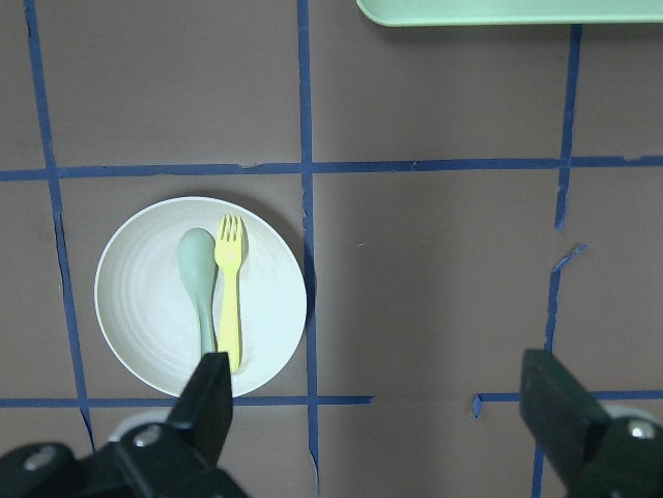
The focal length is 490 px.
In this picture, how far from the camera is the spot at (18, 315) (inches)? Somewhere near 18.9 inches.
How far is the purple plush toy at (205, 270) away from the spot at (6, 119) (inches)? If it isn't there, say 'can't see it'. can't see it
